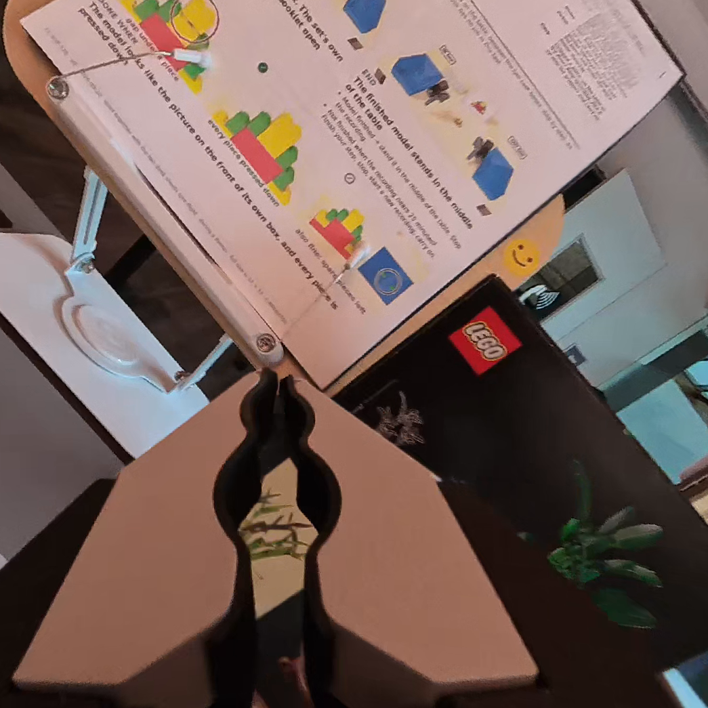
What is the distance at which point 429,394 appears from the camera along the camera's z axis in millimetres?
285

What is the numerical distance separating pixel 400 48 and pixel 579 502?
296 millimetres

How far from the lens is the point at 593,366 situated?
4662 millimetres

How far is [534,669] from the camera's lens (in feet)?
0.210

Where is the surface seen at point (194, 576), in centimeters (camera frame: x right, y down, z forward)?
(-2.3, 3.2, 7.1)

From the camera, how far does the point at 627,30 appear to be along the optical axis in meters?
0.477

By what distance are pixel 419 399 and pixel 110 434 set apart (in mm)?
226

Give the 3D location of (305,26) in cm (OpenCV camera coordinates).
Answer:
(-3.5, -20.0, 37.0)

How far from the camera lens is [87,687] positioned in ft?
0.182

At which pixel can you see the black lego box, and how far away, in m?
(552, 475), 0.266 m

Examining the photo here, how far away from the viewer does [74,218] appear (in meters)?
2.302

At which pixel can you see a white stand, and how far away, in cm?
(102, 330), 43.7 cm

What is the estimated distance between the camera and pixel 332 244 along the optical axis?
36.4 cm

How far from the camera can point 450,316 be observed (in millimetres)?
288

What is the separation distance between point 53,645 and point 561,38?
0.456m
